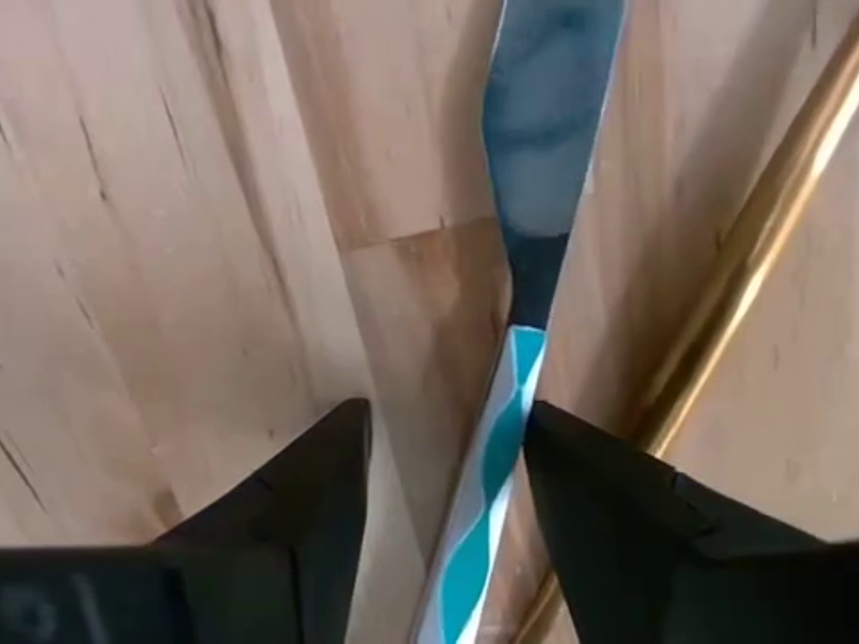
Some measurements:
Query: To slide the golden-brown utensil located at x=761, y=233 toward the silver blade located at x=546, y=108, which way do I push it, right or left, from the camera's view?
Result: left
Query: Would pushing the silver blade located at x=546, y=108 to the left, as seen from the camera, move it toward the golden-brown utensil located at x=761, y=233?
Result: no
